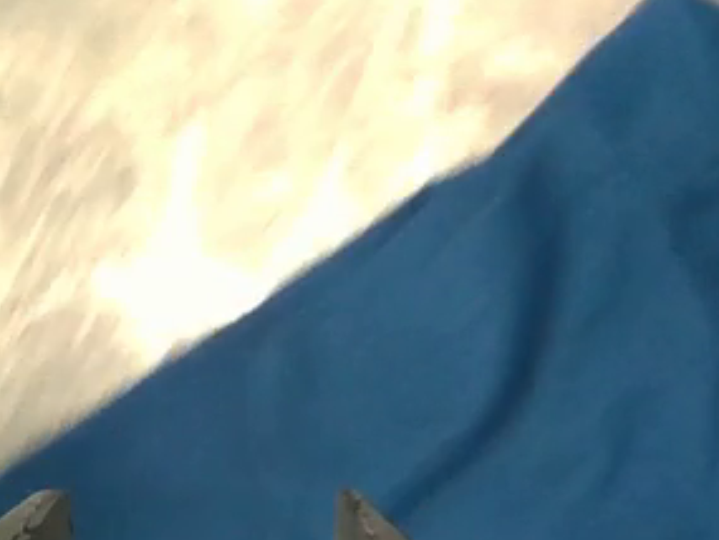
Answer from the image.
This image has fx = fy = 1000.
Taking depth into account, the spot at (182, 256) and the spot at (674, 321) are 182 millimetres apart.
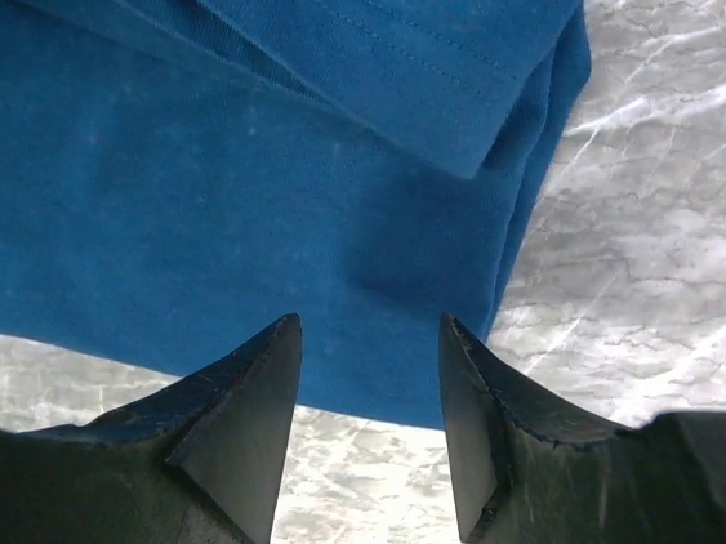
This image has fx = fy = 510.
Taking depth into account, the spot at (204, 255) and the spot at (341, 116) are 70 millimetres apart.
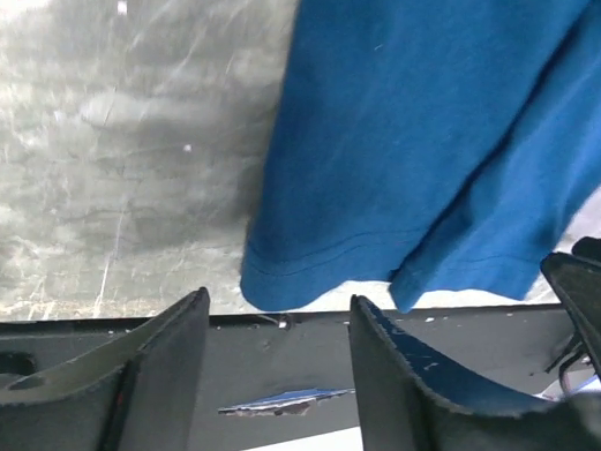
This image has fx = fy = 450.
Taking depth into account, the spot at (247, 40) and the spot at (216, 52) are 10 millimetres apart.
